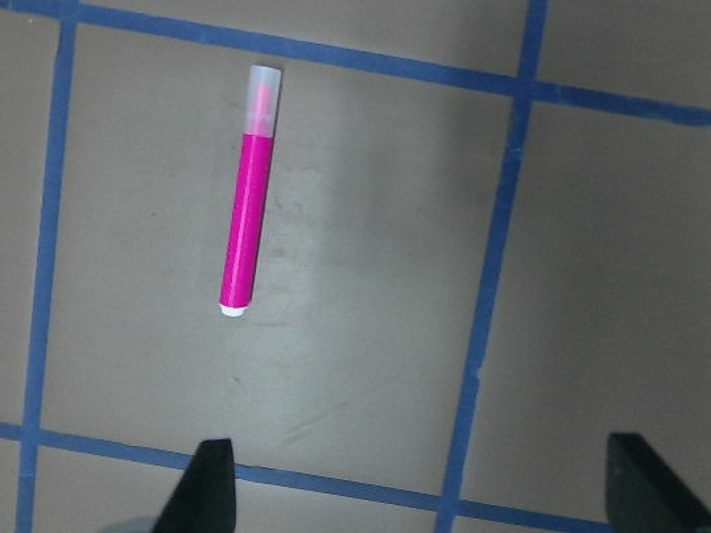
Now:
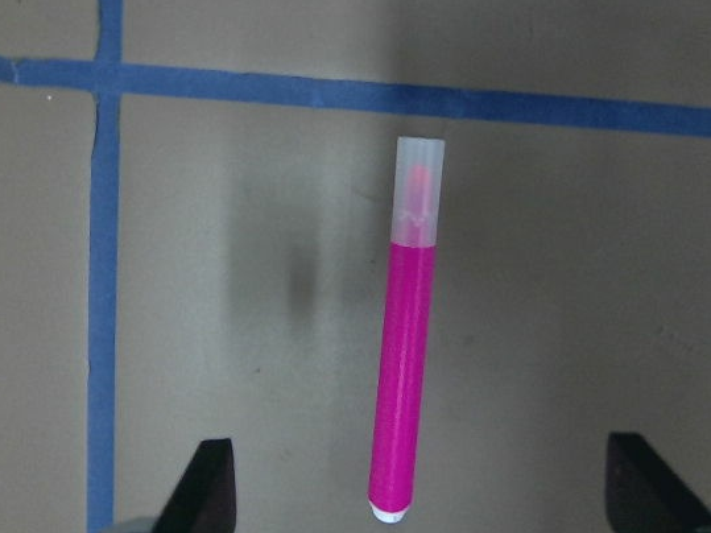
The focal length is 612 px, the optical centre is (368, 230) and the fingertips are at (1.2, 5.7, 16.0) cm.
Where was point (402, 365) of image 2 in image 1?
[245, 211]
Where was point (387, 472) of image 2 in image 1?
[232, 277]
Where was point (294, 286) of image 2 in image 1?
[182, 161]
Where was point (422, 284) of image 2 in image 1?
[262, 160]
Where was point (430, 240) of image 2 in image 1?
[268, 133]
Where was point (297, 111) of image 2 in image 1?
[190, 44]
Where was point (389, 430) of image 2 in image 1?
[234, 249]
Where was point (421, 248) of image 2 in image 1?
[261, 137]
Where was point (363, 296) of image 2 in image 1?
[226, 170]
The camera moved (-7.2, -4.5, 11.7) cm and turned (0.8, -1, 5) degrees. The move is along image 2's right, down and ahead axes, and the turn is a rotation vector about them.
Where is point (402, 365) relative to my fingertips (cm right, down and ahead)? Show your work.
Same point in image 1: (245, 211)
Lens distortion: small
With the camera's turn undone = (245, 211) rotated by (-0.8, 1, -5) degrees = (255, 230)
Shift in x = 255 - 402 = -147 px
Pixels from centre = 255 - 368 = -113 px
Depth = (focal length · move right - pixels from centre · move ahead) / shift = (612 · (-7.2) - (-113) · 11.7) / (-147) = (-4406.4 - (-1322.1)) / (-147) = -3084.3 / (-147) = 21.0 cm
Right of the camera = (x - centre x) · depth / focal length = (402 - 368) · 21.0 / 612 = 1.2 cm
Down from the camera = (y - centre y) · depth / focal length = (365 - 230) · 21.0 / 612 = 4.6 cm
From the fingertips = (right, down, depth) - fingertips = (1.2, 4.6, 21.0) - (1.2, 5.7, 16.0) = (0.0, -1.1, 5.0) cm
Between the fingers? no
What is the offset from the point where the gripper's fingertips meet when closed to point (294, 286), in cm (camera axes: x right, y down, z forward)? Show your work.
Same point in image 1: (182, 161)
Lens distortion: small
With the camera's turn undone = (182, 161) rotated by (-0.8, 1, -5) degrees = (189, 186)
Shift in x = 189 - 294 = -105 px
Pixels from centre = 189 - 368 = -179 px
Depth = (focal length · move right - pixels from centre · move ahead) / shift = (612 · (-7.2) - (-179) · 11.7) / (-105) = (-4406.4 - (-2094.3)) / (-105) = -2312.1 / (-105) = 22.0 cm
Right of the camera = (x - centre x) · depth / focal length = (294 - 368) · 22.0 / 612 = -2.7 cm
Down from the camera = (y - centre y) · depth / focal length = (286 - 230) · 22.0 / 612 = 2.0 cm
From the fingertips = (right, down, depth) - fingertips = (-2.7, 2.0, 22.0) - (1.2, 5.7, 16.0) = (-3.9, -3.7, 6.0) cm
Between the fingers? no
